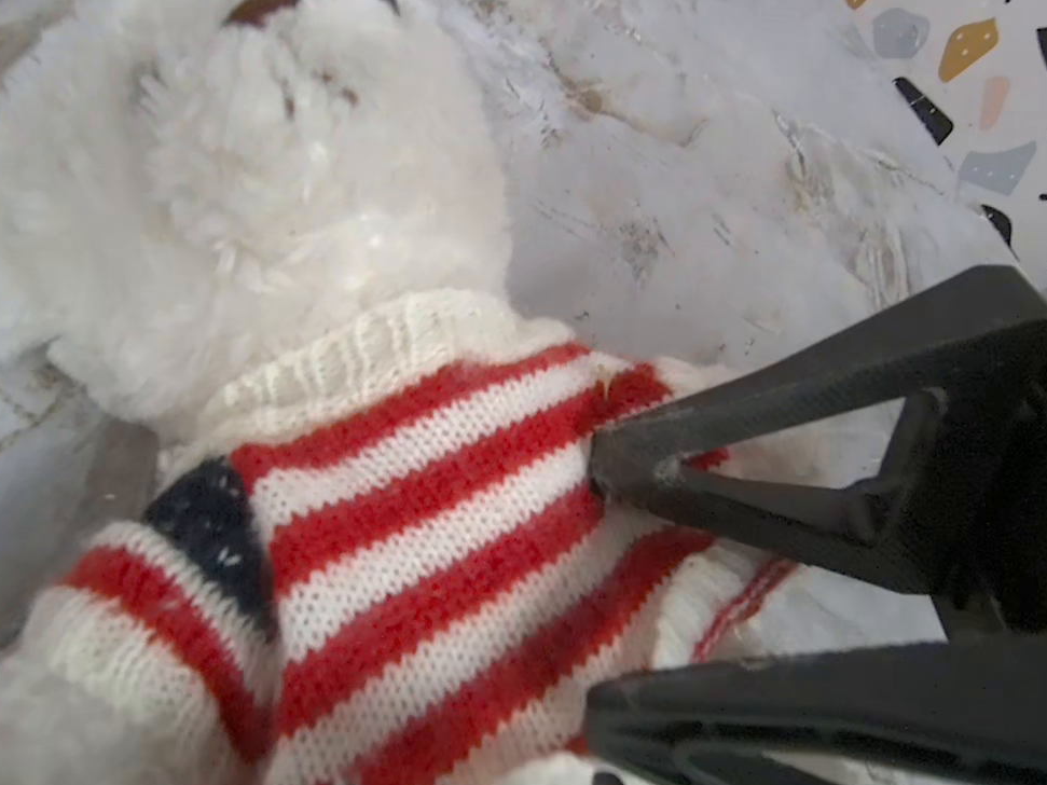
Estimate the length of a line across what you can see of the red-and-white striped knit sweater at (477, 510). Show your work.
Real size ~ 12.1 cm
Opposite edges: (177, 746), (665, 364)
Size in the image = sqrt((665 - 177)**2 + (746 - 364)**2) = 620 px
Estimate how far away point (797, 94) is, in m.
0.413
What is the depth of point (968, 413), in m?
0.129
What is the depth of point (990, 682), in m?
0.086
